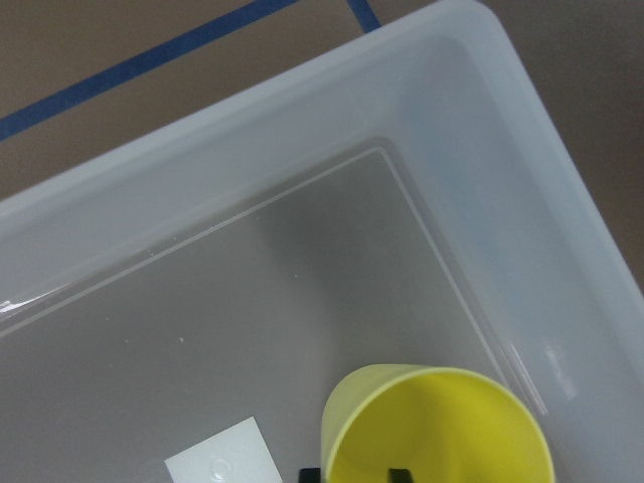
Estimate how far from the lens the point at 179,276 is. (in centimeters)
22.6 centimeters

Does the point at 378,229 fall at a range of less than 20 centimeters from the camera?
no

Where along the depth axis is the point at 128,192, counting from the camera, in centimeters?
15.7 centimeters

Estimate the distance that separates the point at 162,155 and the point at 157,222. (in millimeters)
89 millimeters

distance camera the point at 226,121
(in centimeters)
13.9 centimeters

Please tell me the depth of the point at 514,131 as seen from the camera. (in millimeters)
156 millimeters

